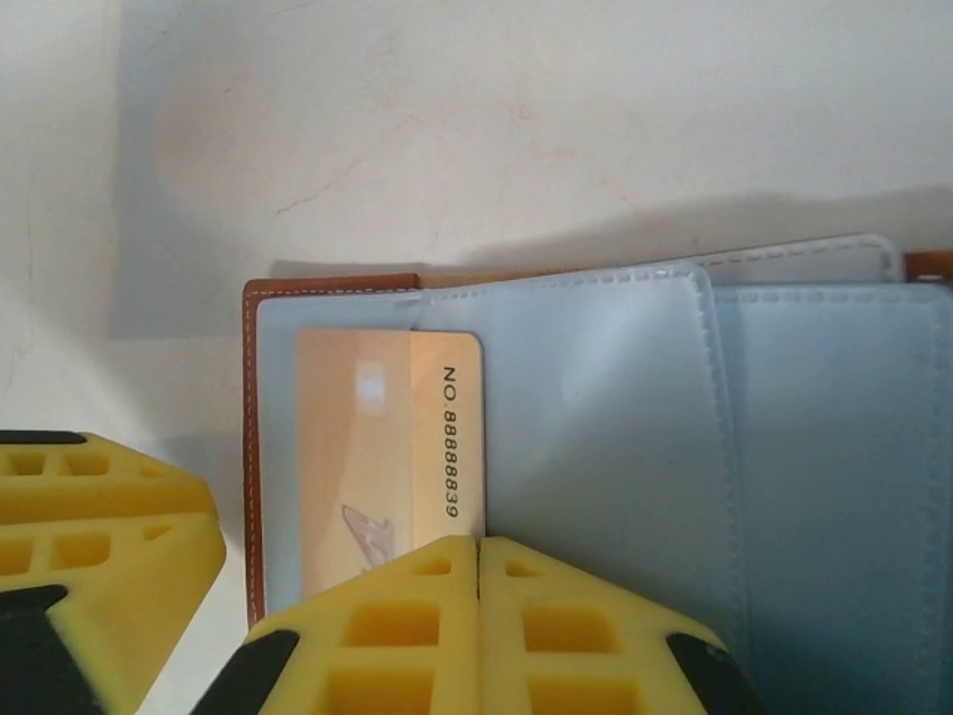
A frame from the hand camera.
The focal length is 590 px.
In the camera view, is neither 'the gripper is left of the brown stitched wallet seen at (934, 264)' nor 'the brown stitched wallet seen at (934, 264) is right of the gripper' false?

yes

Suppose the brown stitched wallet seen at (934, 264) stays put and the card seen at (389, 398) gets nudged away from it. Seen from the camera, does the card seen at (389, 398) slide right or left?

left

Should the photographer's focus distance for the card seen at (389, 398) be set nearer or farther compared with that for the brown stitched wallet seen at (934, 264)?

farther

